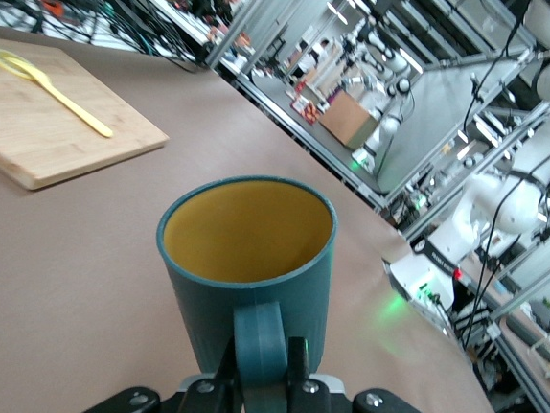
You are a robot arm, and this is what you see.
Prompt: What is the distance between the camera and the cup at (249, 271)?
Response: 21.0 cm

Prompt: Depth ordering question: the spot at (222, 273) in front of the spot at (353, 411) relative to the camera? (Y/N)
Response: N

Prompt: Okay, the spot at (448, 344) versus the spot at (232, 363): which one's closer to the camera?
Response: the spot at (232, 363)

